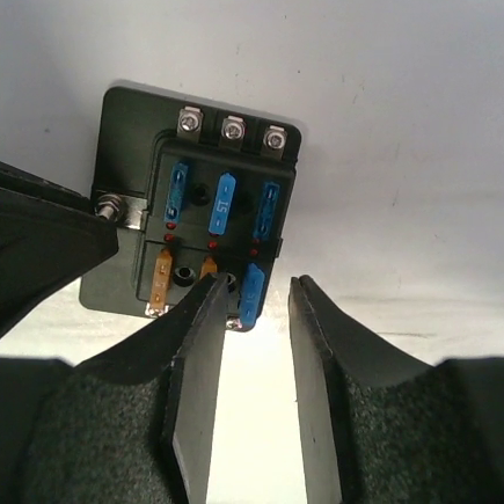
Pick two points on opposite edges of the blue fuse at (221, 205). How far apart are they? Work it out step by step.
Real size ≈ 2.2 cm
Edge pixels: (215, 234), (229, 173)
Apparent size = √((229 − 215)² + (234 − 173)²) = 63 px
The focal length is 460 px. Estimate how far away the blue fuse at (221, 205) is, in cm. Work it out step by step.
Distance = focal length × real size / apparent size = 460 × 2.2 / 63 = 16.1 cm
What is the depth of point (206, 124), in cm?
16.1
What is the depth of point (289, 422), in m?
0.212
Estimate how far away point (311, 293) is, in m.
0.120
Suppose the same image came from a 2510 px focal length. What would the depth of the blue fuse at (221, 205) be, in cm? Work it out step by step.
Distance = focal length × real size / apparent size = 2510 × 2.2 / 63 = 87.7 cm
